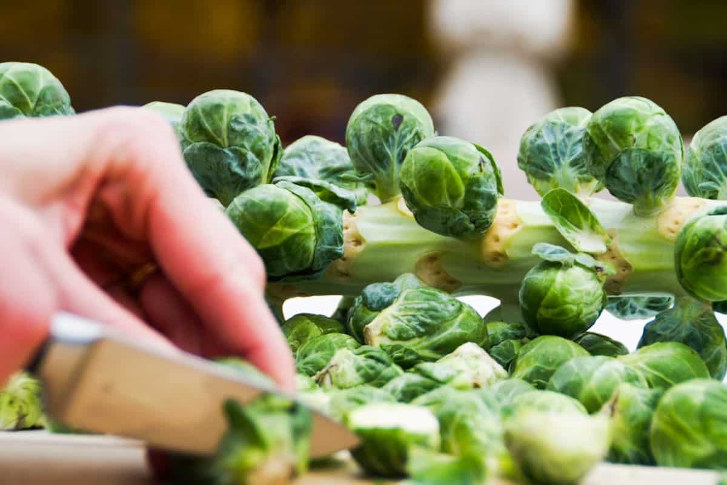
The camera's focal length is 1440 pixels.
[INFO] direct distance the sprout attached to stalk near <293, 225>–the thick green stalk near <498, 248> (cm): 8
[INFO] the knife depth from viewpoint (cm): 37
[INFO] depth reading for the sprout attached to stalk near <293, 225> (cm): 51
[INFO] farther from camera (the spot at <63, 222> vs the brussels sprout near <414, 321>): brussels sprout near <414, 321>
